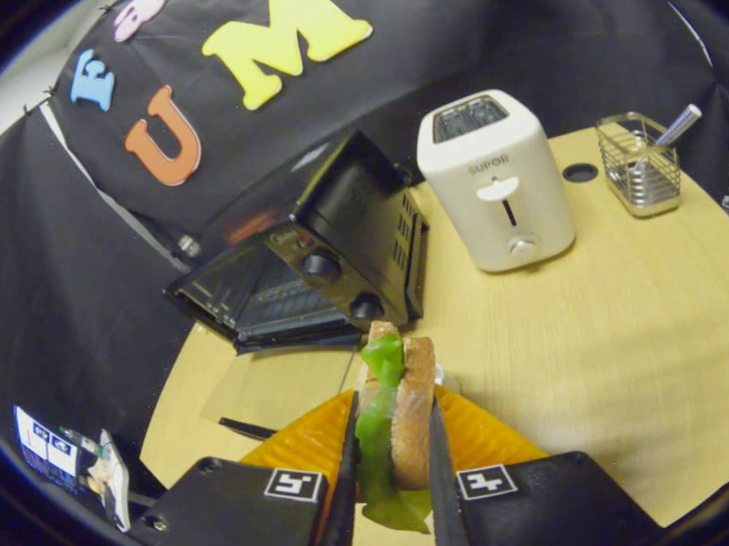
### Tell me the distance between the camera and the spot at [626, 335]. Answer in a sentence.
I'd say 0.18 meters.

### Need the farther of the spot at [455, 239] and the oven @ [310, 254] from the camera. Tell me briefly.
The spot at [455, 239], by depth.

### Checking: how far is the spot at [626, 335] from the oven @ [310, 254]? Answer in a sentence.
I get 0.28 meters.

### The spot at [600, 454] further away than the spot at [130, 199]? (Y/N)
N

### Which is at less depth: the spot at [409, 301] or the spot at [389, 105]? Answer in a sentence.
The spot at [409, 301] is in front.

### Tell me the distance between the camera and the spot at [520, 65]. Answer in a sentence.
It's about 0.36 meters away.

